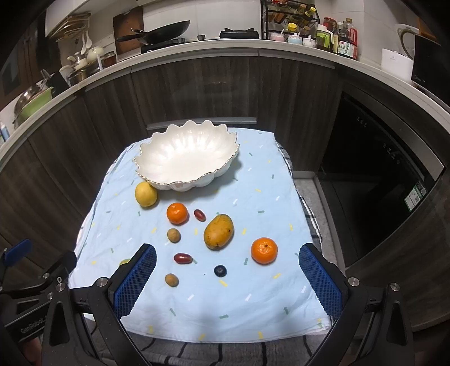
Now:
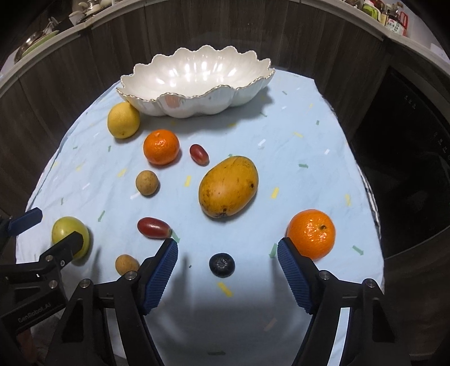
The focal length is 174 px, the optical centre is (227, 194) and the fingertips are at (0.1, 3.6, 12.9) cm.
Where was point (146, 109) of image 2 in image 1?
[161, 187]
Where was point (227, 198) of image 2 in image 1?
[217, 238]
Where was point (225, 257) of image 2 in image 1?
[221, 266]
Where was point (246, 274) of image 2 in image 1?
[233, 274]
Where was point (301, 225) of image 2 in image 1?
[255, 246]
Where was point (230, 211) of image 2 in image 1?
[220, 244]
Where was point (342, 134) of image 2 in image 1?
[290, 180]
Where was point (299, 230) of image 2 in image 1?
[255, 249]
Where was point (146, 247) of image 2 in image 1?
[180, 268]
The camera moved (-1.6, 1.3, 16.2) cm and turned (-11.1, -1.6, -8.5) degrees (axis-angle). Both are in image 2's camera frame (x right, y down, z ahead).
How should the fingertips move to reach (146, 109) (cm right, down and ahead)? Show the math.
Same point in image 1: (161, 187)
Lens distortion: too large to triangulate
Depth ≈ 20.3 cm
Right of the camera ≈ -11.4 cm
Down from the camera ≈ -11.9 cm
From the fingertips = (right, down, depth) − fingertips = (-11.4, -11.9, 20.3) − (0.1, 3.6, 12.9) = (-11.5, -15.5, 7.4) cm
Between the fingers? no
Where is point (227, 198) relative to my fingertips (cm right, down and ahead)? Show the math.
Same point in image 1: (217, 238)
Lens distortion: small
Without the rotation = (217, 238) rotated by (11.1, 1.6, 8.5) degrees = (218, 202)
Disparity in x = 218 − 227 = -9 px, too small to triangulate
Depth ≈ 14.6 cm
Right of the camera = (x − centre x) × depth / focal length = (227 − 227) × 14.6 / 174 = 0.0 cm
Down from the camera = (y − centre y) × depth / focal length = (198 − 194) × 14.6 / 174 = 0.3 cm
From the fingertips = (right, down, depth) − fingertips = (0.0, 0.3, 14.6) − (0.1, 3.6, 12.9) = (-0.1, -3.3, 1.7) cm
Between the fingers? no
